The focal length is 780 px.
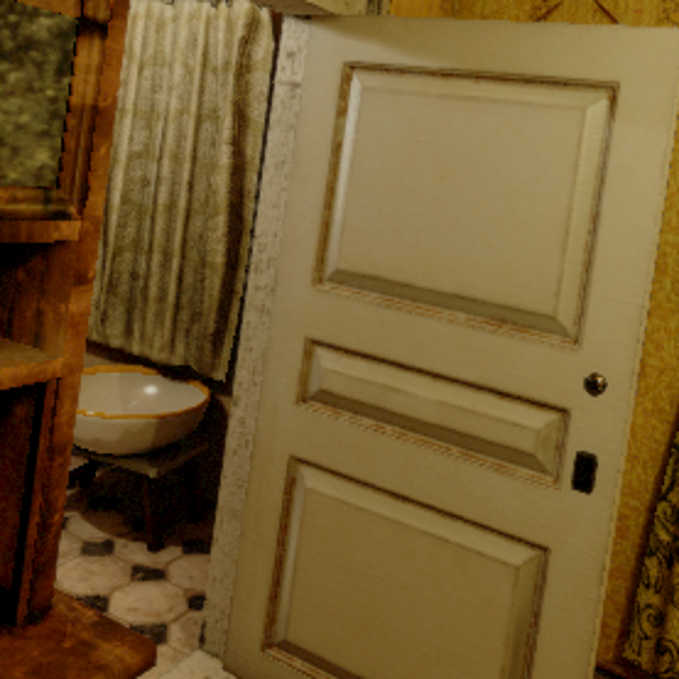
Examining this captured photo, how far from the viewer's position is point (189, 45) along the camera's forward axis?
3.53 meters

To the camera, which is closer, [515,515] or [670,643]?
[515,515]

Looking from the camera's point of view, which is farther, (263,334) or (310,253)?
(263,334)

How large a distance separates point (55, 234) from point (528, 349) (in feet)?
4.35

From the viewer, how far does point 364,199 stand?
228 cm

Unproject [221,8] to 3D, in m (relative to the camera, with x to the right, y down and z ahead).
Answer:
(-0.53, -1.51, 3.39)

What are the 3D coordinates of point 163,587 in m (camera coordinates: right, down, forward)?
(-0.64, 0.88, 3.25)

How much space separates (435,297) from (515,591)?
0.80 meters

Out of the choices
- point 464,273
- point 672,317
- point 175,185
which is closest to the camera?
point 464,273

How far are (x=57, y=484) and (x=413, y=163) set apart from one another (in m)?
1.32

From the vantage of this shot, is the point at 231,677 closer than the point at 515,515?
No

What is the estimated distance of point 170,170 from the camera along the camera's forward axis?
368 centimetres

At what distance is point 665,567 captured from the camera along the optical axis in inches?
107

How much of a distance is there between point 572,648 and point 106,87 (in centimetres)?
179

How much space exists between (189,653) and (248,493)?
63 cm

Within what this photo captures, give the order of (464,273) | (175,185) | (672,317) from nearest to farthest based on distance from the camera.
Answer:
(464,273) → (672,317) → (175,185)

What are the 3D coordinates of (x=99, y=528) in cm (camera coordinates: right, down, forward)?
(-99, 74, 362)

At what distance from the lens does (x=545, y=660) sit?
2.18 metres

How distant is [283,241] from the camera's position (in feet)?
8.06

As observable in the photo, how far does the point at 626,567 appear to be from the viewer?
2.90m

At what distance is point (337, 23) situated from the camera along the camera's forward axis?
2248 millimetres

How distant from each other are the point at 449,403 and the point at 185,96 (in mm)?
2157

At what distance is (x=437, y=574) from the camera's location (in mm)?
2321
